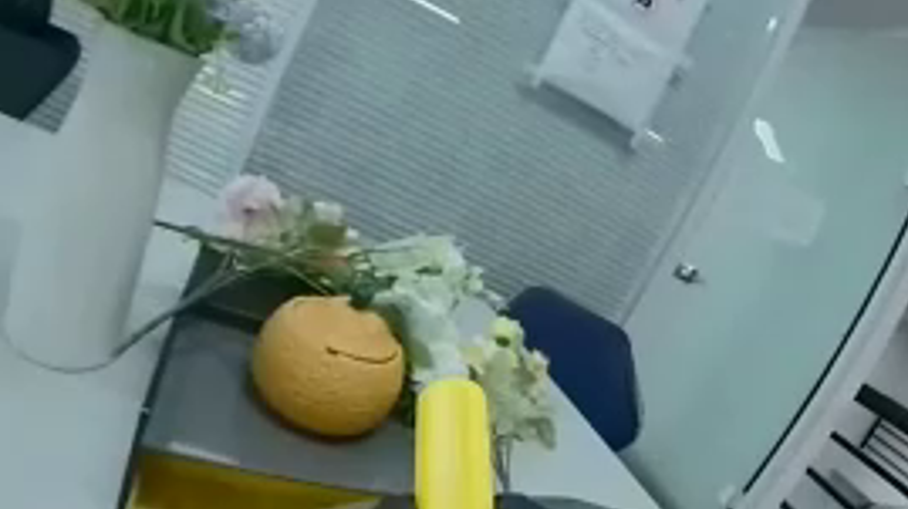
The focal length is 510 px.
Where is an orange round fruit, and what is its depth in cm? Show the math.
Pixel: (325, 355)
Edge pixels: (260, 333), (393, 399)
Size in pixels = √((393 − 260)² + (399 − 333)²) = 148 px
Physical size ≈ 8.9 cm
Depth = focal length × physical size / size in pixels = 510 × 8.9 / 148 = 30.7 cm
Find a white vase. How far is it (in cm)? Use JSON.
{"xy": [86, 237], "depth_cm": 28.7}
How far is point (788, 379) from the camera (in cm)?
167.1
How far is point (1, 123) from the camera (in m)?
0.63
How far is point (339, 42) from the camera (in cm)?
108.0
